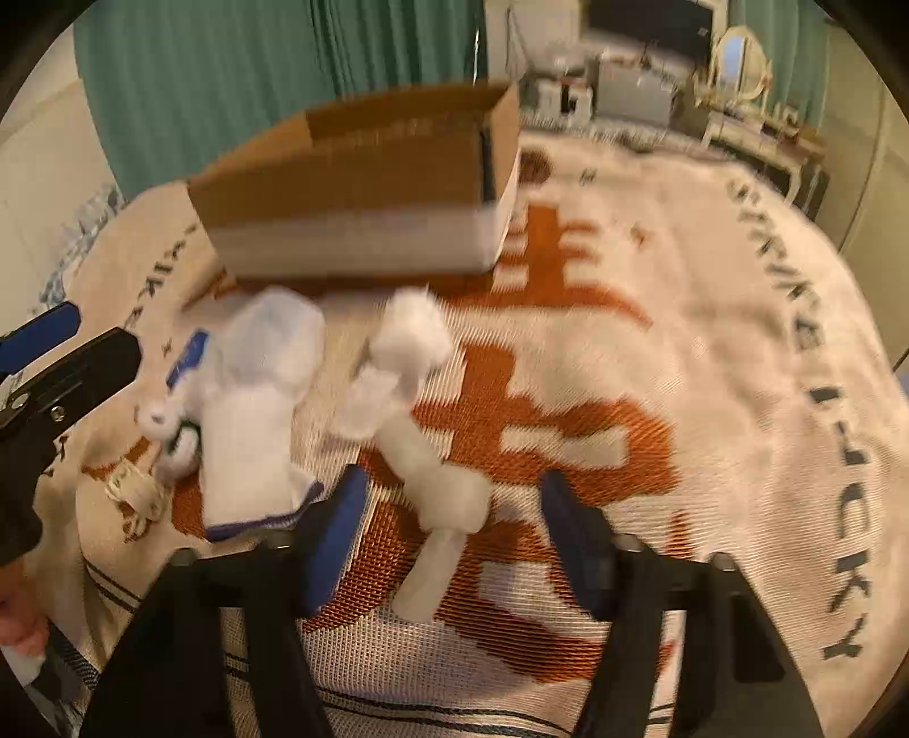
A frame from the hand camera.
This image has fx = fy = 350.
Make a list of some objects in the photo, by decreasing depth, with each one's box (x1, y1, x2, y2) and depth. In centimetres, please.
white translucent plastic object: [331, 363, 410, 442]; 16.3 cm
white translucent plastic object: [369, 288, 453, 380]; 15.7 cm
white cable bundle: [332, 288, 453, 442]; 15.7 cm
cardboard box: [189, 83, 519, 283]; 15.6 cm
white translucent plastic object: [374, 413, 441, 482]; 15.1 cm
white translucent plastic object: [200, 287, 324, 399]; 14.8 cm
white translucent plastic object: [404, 463, 491, 534]; 12.6 cm
white cable bundle: [374, 413, 492, 623]; 12.5 cm
white translucent plastic object: [392, 529, 468, 623]; 11.4 cm

